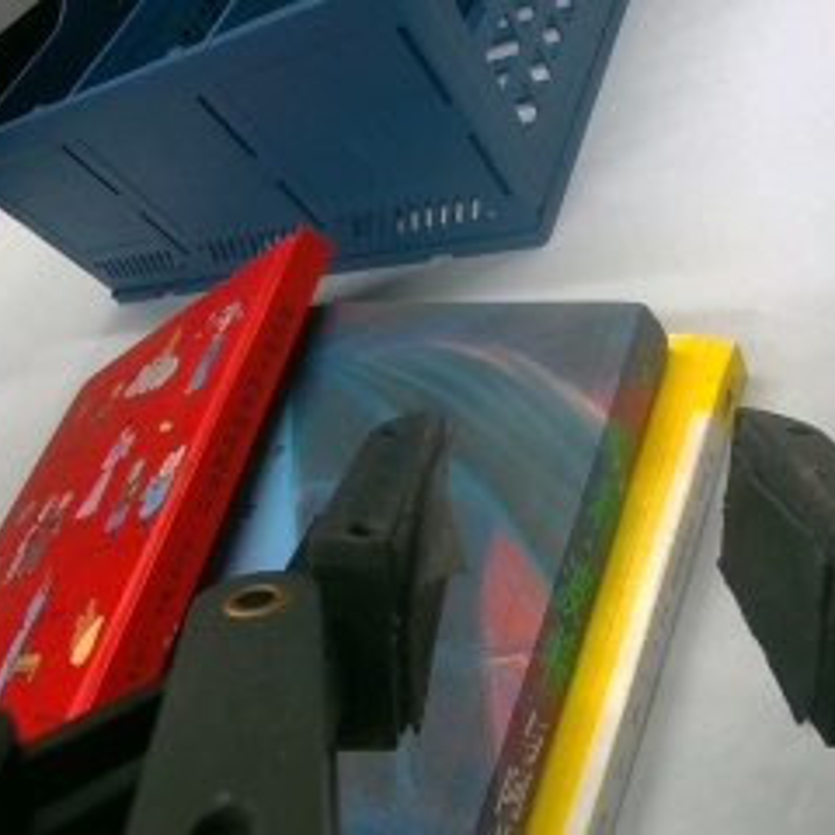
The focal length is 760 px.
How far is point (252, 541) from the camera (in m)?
0.188
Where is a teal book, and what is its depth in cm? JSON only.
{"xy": [534, 374], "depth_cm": 17.5}
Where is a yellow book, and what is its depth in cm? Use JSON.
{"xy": [687, 429], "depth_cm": 17.2}
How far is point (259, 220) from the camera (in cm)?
28.5
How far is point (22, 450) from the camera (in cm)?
35.0
